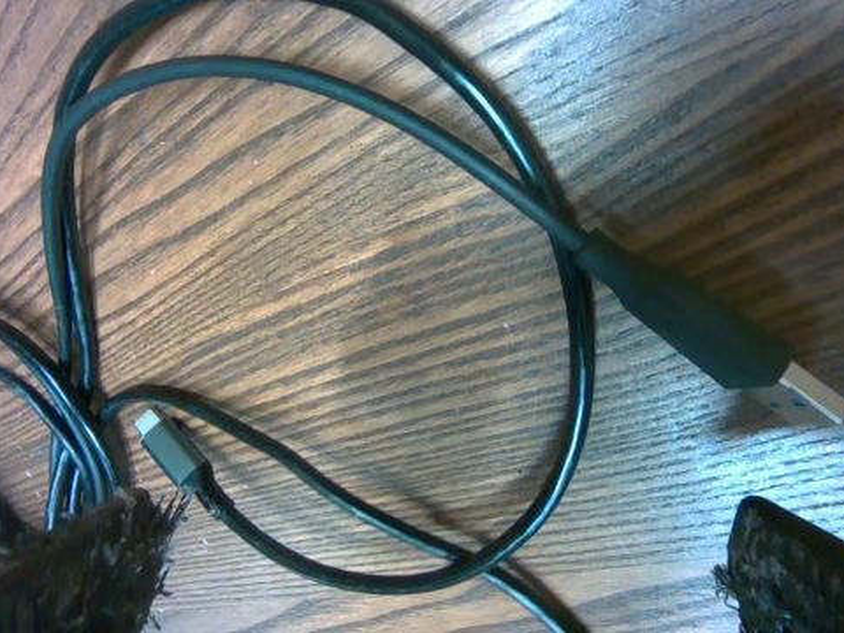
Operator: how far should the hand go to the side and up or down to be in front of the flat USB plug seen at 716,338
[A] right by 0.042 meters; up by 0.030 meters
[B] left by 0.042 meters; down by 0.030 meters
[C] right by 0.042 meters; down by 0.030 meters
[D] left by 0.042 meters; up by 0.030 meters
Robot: [A]
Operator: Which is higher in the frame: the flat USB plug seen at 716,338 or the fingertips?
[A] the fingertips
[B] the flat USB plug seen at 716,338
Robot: [B]
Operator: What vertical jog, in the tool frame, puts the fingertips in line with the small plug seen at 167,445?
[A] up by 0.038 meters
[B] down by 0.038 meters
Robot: [B]
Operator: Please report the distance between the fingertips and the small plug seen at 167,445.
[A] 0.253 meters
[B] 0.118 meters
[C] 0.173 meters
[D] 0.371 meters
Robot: [B]
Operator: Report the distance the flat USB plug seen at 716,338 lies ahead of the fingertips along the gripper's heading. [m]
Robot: 0.010 meters
